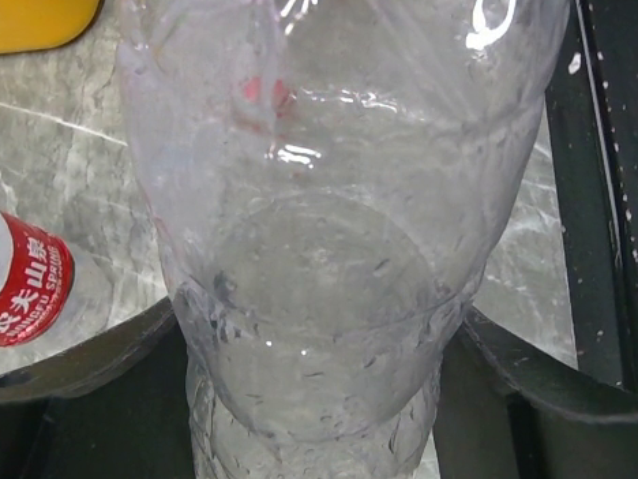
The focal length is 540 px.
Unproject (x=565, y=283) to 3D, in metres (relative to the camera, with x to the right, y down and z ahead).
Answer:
(0.129, 0.023, 0.273)

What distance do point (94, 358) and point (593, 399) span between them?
2.95 inches

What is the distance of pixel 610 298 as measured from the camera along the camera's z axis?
0.885 feet

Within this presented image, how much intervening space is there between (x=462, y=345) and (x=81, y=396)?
0.068 meters

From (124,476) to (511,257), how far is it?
9.53 inches

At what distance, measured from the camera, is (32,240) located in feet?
0.860

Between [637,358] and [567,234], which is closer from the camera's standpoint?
[637,358]

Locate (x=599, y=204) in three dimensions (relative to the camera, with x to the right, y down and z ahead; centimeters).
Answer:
(15.5, -2.0, 28.5)

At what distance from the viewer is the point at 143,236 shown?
339 mm

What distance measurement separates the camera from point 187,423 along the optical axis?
0.383 feet

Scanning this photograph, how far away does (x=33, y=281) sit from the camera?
0.258m

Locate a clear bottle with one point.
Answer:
(321, 168)

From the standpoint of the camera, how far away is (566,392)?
7.2 cm

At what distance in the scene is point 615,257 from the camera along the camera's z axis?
0.902ft

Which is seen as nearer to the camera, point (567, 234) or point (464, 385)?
point (464, 385)

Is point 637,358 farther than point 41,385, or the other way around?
point 637,358

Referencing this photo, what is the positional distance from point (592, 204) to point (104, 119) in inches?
12.60

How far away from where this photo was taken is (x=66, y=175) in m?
0.368
